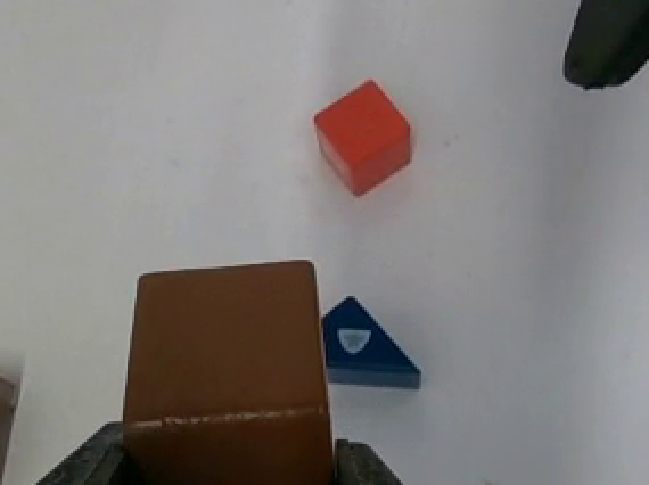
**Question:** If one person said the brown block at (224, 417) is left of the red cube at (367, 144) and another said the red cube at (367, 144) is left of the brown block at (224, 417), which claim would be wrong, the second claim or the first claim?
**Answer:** the second claim

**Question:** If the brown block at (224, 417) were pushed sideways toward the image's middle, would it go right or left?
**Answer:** right

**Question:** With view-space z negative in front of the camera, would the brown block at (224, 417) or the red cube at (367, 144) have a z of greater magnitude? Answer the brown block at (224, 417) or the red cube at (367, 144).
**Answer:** the red cube

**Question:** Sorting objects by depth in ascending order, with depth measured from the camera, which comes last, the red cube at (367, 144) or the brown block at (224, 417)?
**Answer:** the red cube

